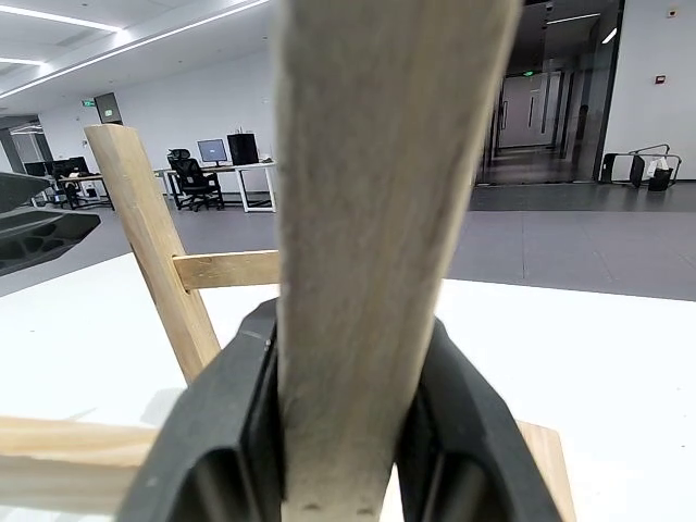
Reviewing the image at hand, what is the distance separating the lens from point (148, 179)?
0.198 meters

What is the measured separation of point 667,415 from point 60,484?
37.6 cm

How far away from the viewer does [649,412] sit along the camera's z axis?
0.831ft

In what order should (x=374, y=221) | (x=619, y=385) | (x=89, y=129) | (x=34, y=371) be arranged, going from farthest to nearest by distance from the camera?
(x=34, y=371)
(x=619, y=385)
(x=89, y=129)
(x=374, y=221)

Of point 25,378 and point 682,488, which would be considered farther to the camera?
point 25,378

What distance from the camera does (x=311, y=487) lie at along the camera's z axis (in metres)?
0.070

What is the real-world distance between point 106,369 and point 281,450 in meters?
0.398

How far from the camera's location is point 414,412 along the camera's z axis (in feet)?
0.208

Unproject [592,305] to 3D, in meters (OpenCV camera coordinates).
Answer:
(0.289, 0.029, 0.390)

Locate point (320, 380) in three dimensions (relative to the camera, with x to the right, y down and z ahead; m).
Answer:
(-0.005, 0.018, 0.060)

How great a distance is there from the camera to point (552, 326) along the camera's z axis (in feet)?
1.190

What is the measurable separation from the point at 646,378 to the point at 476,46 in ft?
1.180

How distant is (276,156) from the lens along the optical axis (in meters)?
0.050

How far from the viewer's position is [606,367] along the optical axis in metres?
0.302

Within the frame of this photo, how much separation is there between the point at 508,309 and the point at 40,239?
16.94 inches

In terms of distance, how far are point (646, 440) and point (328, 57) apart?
32.1cm

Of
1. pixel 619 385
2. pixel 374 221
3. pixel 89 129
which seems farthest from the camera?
pixel 619 385

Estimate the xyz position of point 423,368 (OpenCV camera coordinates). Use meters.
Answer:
(0.015, 0.018, 0.066)

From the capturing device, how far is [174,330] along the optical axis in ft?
0.738

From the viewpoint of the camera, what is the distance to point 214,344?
24.9 centimetres

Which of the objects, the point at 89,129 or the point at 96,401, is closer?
the point at 89,129

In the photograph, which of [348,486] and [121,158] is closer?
[348,486]
